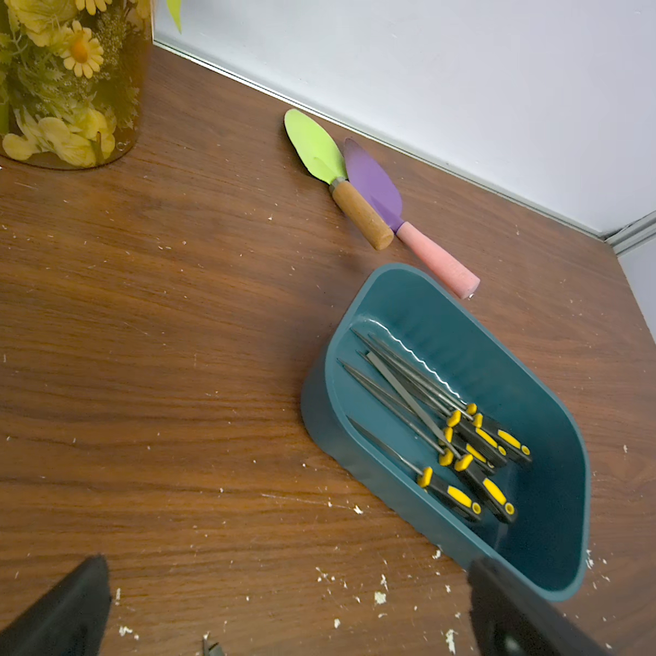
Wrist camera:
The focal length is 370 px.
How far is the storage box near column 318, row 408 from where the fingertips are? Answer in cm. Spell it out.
Sixteen centimetres
